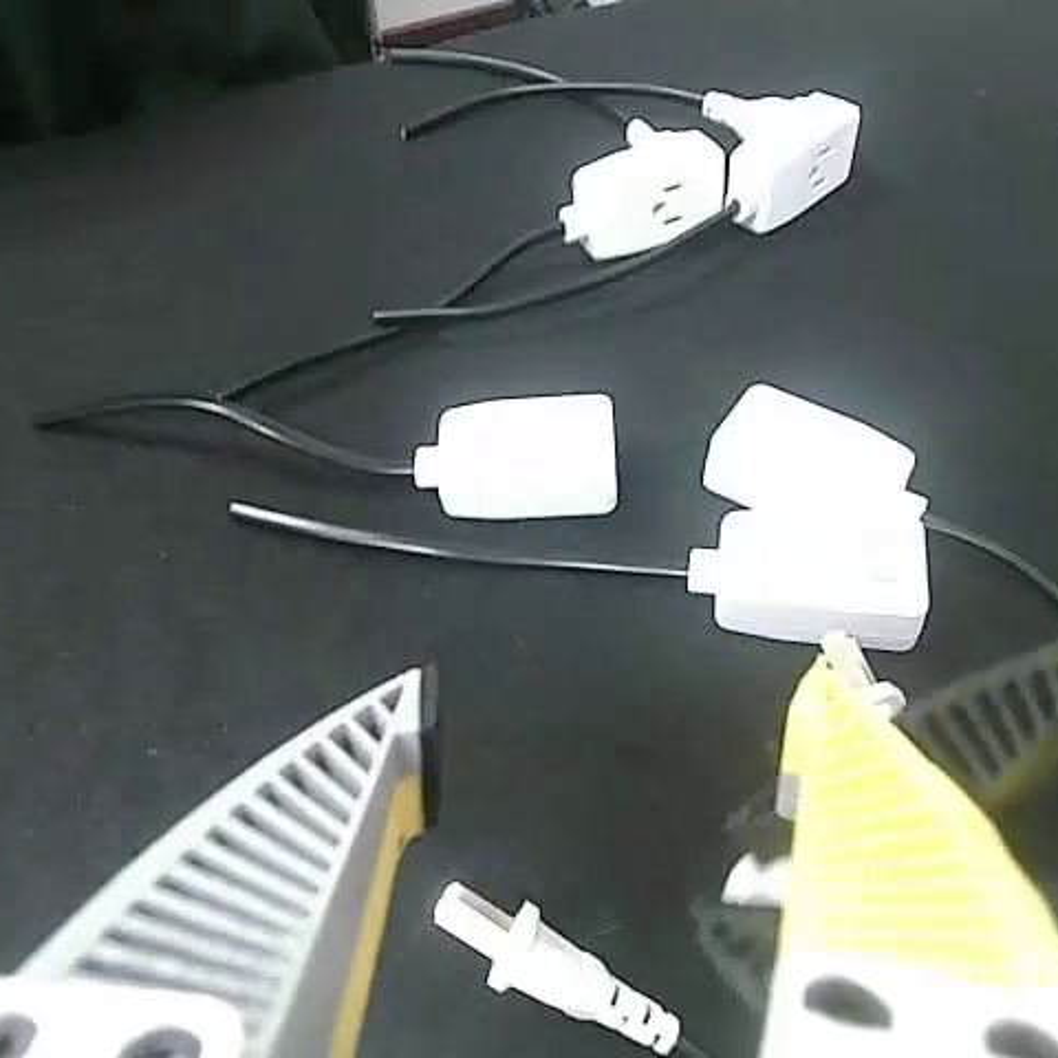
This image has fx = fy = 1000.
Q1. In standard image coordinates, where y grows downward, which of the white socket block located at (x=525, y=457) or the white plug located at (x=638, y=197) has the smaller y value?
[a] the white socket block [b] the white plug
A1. [b]

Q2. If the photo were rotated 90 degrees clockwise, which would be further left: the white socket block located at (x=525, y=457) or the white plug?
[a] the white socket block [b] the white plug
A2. [a]

